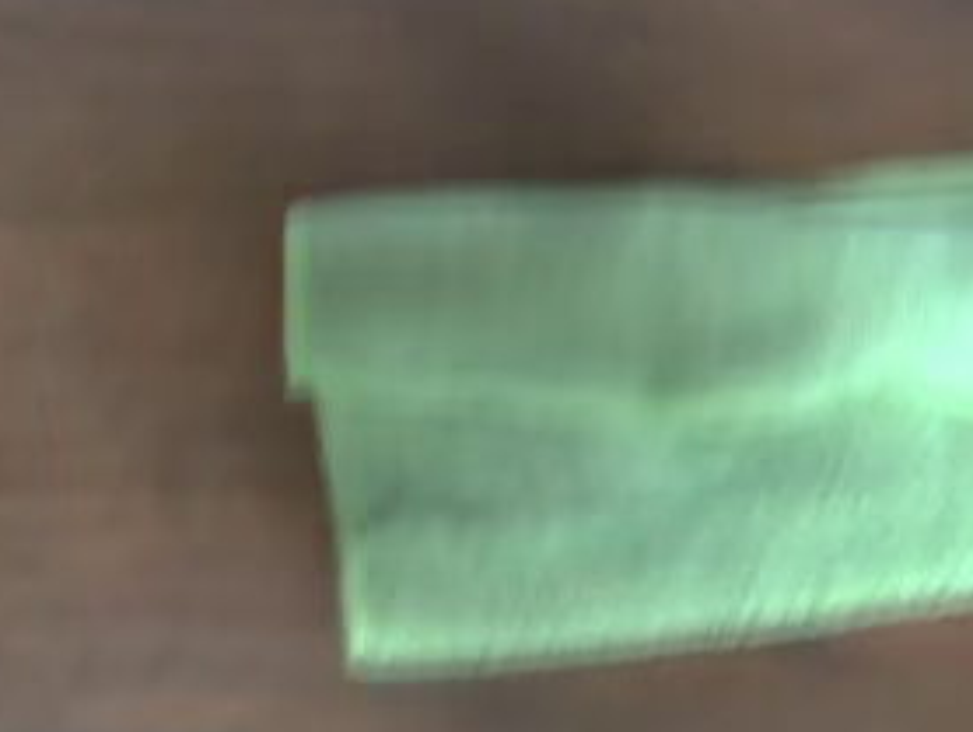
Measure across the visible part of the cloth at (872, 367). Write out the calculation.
Real size ≈ 12.8 cm
Endpoints: (854, 172), (897, 618)
Apparent size = √((897 - 854)² + (618 - 172)²) = 448 px
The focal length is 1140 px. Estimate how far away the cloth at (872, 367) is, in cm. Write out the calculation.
Depth = focal length × real size / apparent size = 1140 × 12.8 / 448 = 32.6 cm
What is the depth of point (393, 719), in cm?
27.6
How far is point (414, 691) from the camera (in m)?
0.278
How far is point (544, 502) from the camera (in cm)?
29.2
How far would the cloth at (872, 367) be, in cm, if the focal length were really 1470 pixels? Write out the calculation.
Depth = focal length × real size / apparent size = 1470 × 12.8 / 448 = 42.0 cm
